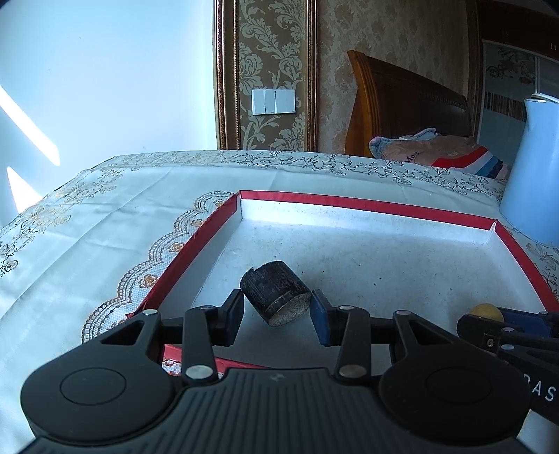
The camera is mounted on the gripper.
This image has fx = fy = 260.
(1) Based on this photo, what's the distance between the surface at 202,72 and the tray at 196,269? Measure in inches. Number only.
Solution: 29.0
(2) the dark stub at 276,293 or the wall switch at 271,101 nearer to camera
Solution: dark stub
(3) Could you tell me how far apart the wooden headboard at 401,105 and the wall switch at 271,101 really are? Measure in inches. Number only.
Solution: 30.2
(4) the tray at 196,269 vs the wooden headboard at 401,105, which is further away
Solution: wooden headboard
